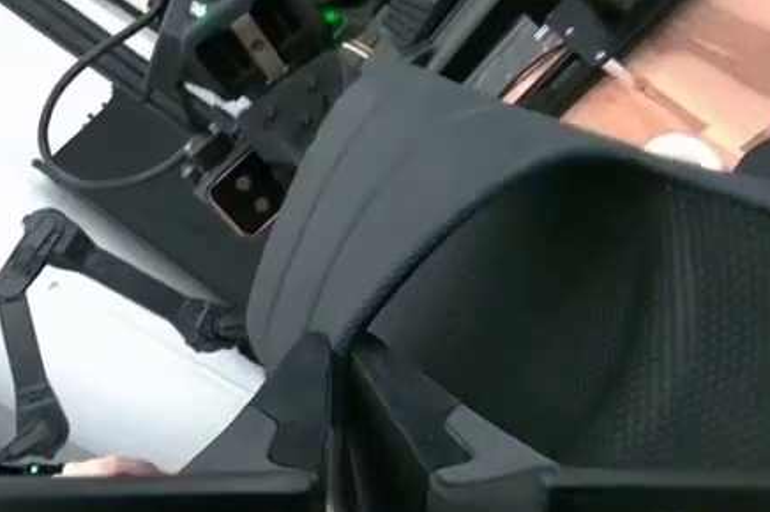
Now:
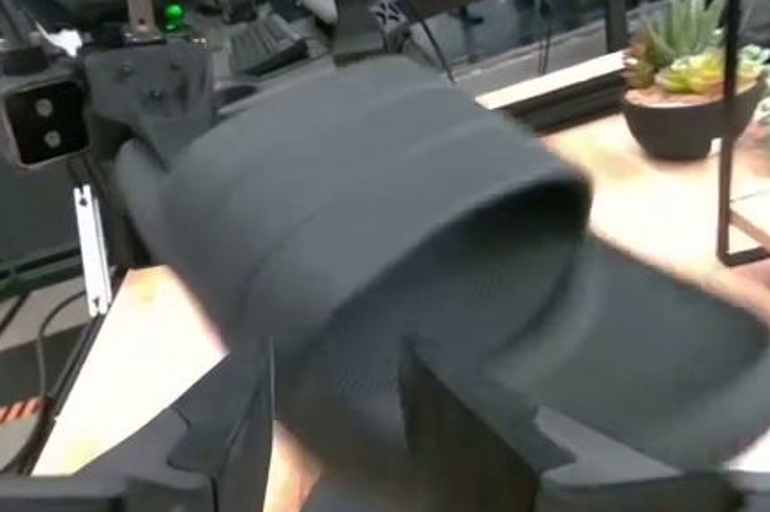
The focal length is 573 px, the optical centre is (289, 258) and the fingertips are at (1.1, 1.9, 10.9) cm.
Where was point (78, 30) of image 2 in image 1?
[244, 96]
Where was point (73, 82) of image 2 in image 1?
[254, 151]
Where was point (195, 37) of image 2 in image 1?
[347, 40]
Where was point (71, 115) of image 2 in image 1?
[267, 179]
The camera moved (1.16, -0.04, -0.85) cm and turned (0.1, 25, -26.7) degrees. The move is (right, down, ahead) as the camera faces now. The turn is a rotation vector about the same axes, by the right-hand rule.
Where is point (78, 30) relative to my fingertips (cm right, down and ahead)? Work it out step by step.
In image 1: (244, 96)
Lens distortion: too large to triangulate
Estimated depth: about 26.3 cm
Right of the camera = (x - centre x) * depth / focal length = (78 - 289) * 26.3 / 573 = -9.7 cm
Down from the camera = (y - centre y) * depth / focal length = (30 - 258) * 26.3 / 573 = -10.5 cm
Offset = (right, down, depth) - fingertips = (-9.7, -10.5, 26.3) - (1.1, 1.9, 10.9) = (-10.8, -12.4, 15.4) cm
Between the fingers? no
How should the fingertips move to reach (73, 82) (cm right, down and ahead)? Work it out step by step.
In image 1: (254, 151)
Lens distortion: too large to triangulate
Estimated depth: about 26.8 cm
Right of the camera = (x - centre x) * depth / focal length = (73 - 289) * 26.8 / 573 = -10.1 cm
Down from the camera = (y - centre y) * depth / focal length = (82 - 258) * 26.8 / 573 = -8.2 cm
Offset = (right, down, depth) - fingertips = (-10.1, -8.2, 26.8) - (1.1, 1.9, 10.9) = (-11.2, -10.1, 15.9) cm
Between the fingers? no
